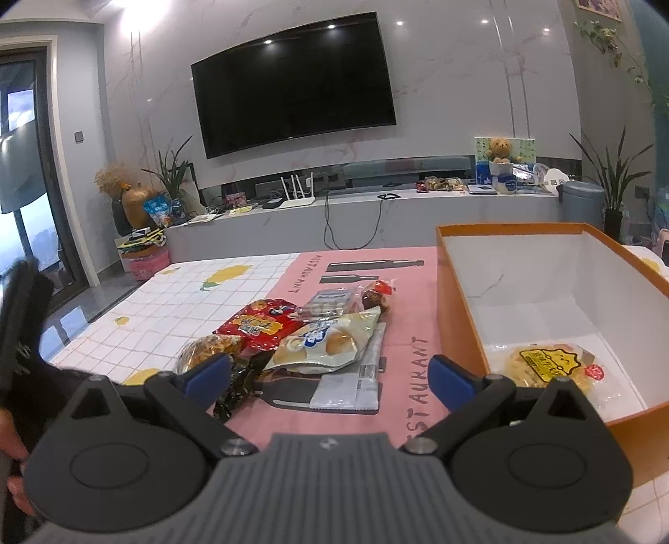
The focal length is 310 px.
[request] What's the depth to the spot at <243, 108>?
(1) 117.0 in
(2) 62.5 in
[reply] (2)
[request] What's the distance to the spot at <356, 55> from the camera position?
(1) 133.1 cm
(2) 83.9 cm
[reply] (1)
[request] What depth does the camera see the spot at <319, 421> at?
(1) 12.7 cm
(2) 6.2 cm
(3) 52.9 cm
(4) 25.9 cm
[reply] (4)
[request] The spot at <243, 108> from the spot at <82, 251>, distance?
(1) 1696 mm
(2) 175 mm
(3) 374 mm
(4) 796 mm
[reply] (1)
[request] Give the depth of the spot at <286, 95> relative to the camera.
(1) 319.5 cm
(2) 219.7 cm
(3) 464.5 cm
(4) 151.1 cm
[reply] (4)
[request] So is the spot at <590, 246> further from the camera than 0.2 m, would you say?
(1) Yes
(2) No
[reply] (1)
